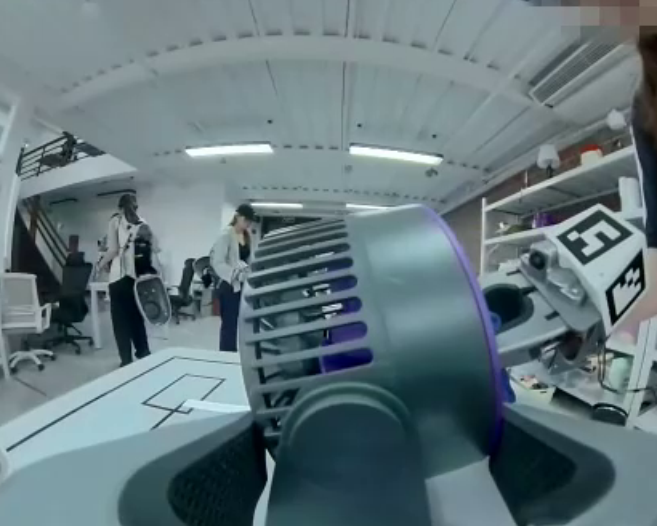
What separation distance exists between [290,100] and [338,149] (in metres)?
1.260

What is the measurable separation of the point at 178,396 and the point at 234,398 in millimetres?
73

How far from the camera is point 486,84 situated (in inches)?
66.84

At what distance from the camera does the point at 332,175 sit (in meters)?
4.767

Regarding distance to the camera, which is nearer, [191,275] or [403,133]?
[403,133]

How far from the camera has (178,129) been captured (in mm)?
3163

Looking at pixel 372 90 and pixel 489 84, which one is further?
pixel 372 90

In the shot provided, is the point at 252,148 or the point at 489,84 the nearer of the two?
the point at 489,84

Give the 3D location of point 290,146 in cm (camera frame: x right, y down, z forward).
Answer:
(-63.1, -183.1, 375.5)

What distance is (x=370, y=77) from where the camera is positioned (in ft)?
7.036

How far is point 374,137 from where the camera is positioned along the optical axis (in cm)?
325.6

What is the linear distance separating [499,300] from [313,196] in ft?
18.312

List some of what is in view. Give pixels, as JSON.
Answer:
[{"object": "fan", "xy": [382, 319]}]

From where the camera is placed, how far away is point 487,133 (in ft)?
8.547

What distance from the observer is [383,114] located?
272.2 centimetres

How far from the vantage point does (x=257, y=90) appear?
2.473 meters

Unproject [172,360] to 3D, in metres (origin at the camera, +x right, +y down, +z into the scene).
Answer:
(-0.278, 0.159, 0.380)

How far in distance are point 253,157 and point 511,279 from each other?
4607 millimetres
